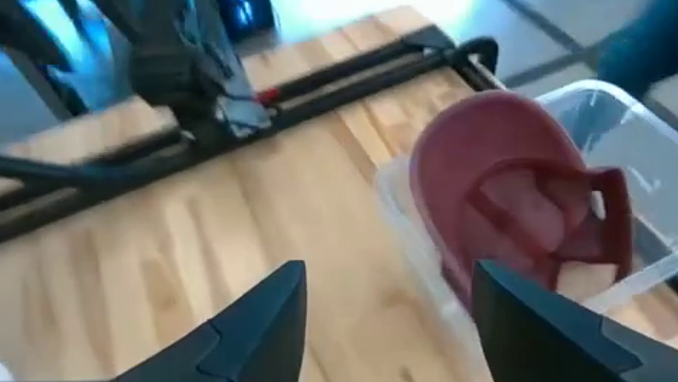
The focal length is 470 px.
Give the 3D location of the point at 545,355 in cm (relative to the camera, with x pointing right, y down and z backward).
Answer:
(3.3, 2.6, -7.2)

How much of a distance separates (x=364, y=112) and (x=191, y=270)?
32.0 cm

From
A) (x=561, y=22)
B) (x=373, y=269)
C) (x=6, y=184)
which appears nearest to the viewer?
(x=373, y=269)

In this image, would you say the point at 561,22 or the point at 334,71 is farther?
the point at 561,22

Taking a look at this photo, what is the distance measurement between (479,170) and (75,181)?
1.582 ft

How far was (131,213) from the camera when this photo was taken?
608mm

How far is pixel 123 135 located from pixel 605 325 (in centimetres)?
72.5

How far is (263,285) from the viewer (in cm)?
9.0

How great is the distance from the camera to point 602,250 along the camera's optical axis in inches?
16.08

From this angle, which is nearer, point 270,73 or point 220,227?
point 220,227

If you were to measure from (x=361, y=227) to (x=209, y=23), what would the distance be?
305 millimetres

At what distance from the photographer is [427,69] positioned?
2.315ft

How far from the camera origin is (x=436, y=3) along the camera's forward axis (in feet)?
7.153

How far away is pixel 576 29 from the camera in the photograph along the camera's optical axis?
6.401ft

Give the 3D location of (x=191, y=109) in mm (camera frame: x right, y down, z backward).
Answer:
(-176, -96, -568)

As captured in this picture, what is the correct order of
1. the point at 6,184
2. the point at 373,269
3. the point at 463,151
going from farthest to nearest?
the point at 6,184 > the point at 373,269 > the point at 463,151

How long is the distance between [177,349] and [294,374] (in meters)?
0.032

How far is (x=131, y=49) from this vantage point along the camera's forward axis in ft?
1.694

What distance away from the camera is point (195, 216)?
1.943 ft

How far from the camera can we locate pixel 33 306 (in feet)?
1.765

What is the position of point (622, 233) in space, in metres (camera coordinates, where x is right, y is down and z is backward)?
(0.250, 0.037, -0.397)

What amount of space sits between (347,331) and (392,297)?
0.059 m

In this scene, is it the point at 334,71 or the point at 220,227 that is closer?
the point at 220,227
